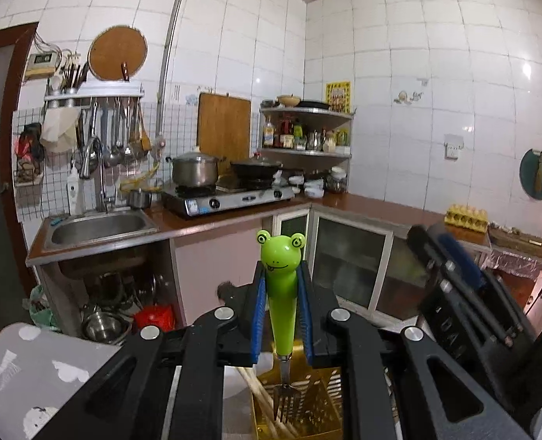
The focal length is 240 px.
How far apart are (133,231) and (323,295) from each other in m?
0.974

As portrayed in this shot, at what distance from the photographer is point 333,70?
175.9 cm

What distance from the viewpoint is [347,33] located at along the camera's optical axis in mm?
1555

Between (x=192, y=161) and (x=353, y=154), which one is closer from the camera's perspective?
(x=192, y=161)

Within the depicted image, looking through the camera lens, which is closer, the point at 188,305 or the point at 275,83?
the point at 188,305

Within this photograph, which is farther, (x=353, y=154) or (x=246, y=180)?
(x=353, y=154)

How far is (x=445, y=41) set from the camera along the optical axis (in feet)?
3.308

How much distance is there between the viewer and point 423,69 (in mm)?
1221

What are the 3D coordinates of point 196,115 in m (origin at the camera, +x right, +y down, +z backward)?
(-0.490, -0.670, -1.402)

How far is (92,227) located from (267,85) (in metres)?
1.613

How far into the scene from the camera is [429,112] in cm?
129.4

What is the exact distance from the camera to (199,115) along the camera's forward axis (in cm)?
140.1

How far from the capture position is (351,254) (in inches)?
54.49

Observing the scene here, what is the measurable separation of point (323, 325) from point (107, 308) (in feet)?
4.671

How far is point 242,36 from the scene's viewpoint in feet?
4.679

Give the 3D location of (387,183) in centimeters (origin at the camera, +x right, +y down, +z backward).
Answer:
(88.1, -27.0, -165.2)

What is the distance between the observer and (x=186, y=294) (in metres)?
1.054

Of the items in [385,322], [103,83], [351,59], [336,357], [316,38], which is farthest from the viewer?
[316,38]

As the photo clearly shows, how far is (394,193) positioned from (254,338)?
1.824 m

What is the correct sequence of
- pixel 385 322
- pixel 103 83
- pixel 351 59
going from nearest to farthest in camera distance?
pixel 103 83, pixel 385 322, pixel 351 59

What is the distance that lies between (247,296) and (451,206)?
5.201ft

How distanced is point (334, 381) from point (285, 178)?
1880 millimetres

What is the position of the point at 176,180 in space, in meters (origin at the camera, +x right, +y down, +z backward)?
(-0.474, -0.195, -1.128)
